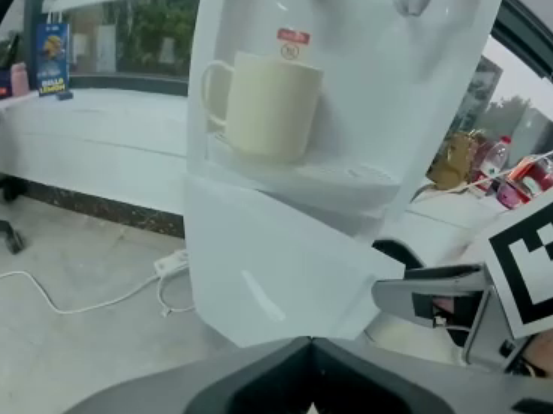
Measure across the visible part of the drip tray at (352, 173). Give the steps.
True span ≈ 23.6 cm
Edge pixels: (209, 157), (395, 196)
Span in pixels = √((395 − 209)² + (196 − 157)²) = 190 px
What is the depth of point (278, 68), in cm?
15.5
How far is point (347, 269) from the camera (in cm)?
23.4
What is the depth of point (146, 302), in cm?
48.6
